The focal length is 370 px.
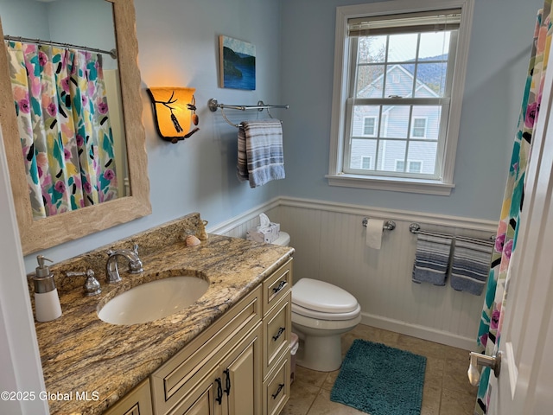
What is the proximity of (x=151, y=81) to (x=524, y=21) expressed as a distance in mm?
1969

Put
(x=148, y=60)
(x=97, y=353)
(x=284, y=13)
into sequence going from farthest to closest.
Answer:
1. (x=284, y=13)
2. (x=148, y=60)
3. (x=97, y=353)

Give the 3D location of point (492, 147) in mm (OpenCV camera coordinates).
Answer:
(1281, -355, 2174)

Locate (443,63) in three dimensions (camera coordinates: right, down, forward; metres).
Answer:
(1.04, -0.89, 2.28)

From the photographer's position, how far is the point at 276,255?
1.67 meters

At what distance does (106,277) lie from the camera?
4.58 ft

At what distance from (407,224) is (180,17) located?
6.03 ft

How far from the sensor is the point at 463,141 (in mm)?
2244

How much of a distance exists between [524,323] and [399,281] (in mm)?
1987

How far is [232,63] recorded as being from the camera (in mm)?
2068

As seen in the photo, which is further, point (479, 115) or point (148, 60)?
point (479, 115)

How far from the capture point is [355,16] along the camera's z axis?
2383 mm

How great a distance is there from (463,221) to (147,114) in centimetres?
196

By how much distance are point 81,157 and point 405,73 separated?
6.55ft

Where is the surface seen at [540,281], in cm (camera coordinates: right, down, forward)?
(43, 12, 60)

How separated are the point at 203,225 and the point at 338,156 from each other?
1187 mm

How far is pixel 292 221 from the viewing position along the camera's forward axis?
289 centimetres

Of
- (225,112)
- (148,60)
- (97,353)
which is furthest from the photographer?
(225,112)

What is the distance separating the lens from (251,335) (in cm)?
146

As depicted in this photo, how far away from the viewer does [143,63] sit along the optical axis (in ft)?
5.04

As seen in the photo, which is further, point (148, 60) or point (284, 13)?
point (284, 13)

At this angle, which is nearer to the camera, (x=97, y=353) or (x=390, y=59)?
(x=97, y=353)

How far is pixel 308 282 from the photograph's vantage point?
2426 mm
